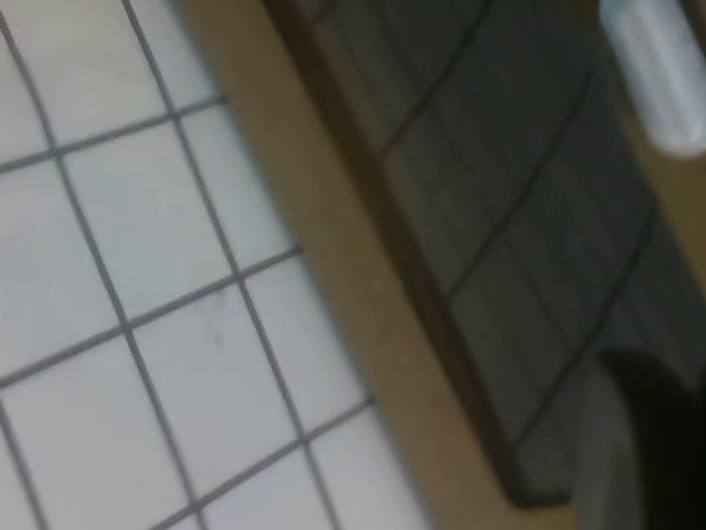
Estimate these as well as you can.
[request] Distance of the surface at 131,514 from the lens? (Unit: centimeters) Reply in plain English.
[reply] In camera coordinates, the surface at 131,514 has a depth of 28.0 centimeters.
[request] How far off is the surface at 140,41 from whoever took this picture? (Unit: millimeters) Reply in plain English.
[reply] From the lens, the surface at 140,41 is about 316 millimeters away.
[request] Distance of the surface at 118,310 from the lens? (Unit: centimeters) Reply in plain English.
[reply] The z-distance from the camera to the surface at 118,310 is 29.1 centimeters.
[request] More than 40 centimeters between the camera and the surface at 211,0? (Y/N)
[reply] N
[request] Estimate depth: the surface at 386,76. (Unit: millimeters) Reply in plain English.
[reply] The surface at 386,76 sits 290 millimeters from the camera.
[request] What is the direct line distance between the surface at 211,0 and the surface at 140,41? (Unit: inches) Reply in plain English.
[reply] From the surface at 211,0 to the surface at 140,41 it is 1.0 inches.
